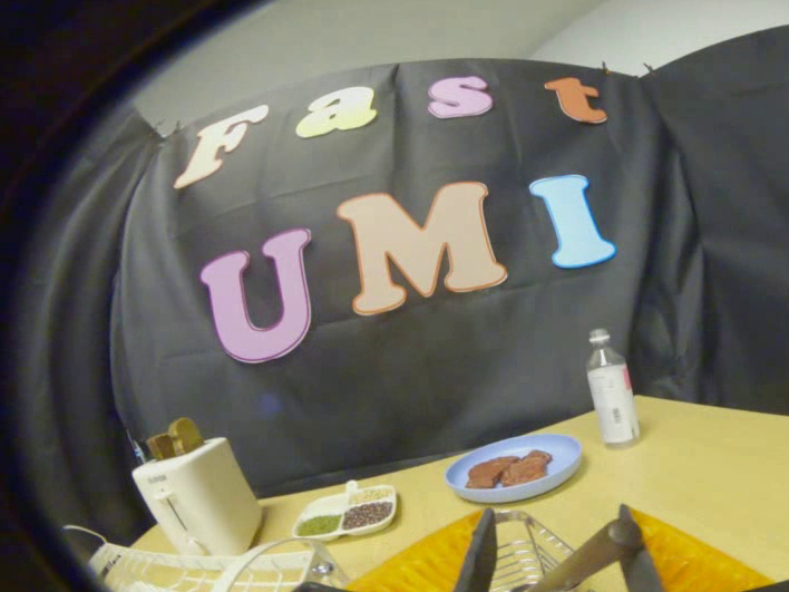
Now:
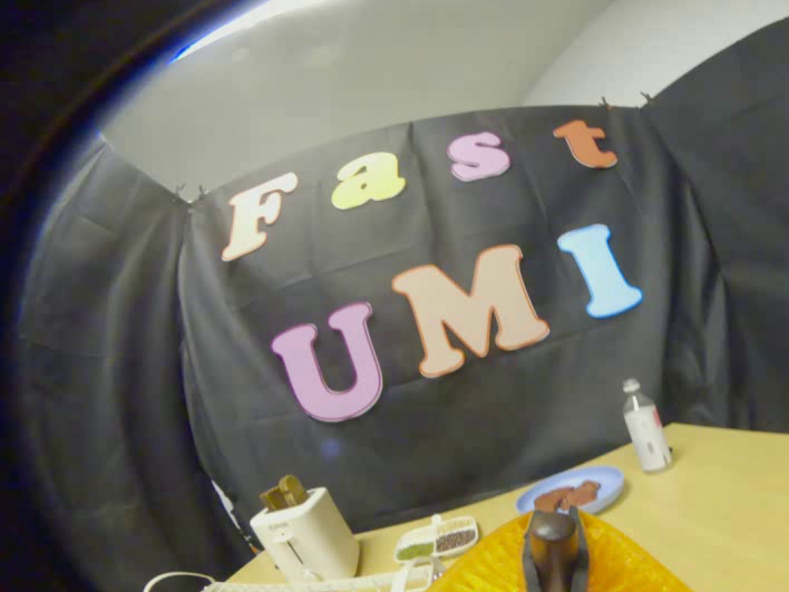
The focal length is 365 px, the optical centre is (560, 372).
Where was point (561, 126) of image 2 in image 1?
[553, 80]
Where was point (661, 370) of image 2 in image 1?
[628, 333]
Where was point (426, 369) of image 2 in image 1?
[360, 306]
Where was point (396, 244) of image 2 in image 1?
[351, 172]
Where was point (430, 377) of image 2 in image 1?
[364, 315]
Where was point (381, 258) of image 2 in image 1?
[333, 184]
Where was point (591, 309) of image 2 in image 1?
[557, 258]
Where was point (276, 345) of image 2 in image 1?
[205, 273]
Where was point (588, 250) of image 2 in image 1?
[562, 197]
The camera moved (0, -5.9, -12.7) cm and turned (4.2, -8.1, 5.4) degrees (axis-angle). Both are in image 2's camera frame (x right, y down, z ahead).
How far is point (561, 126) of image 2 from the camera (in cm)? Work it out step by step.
Match in image 1: (553, 80)
Lens distortion: too large to triangulate
Depth ≈ 110.5 cm
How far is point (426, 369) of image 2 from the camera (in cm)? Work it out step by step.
Match in image 1: (360, 306)
Lens distortion: too large to triangulate
Depth ≈ 91.7 cm
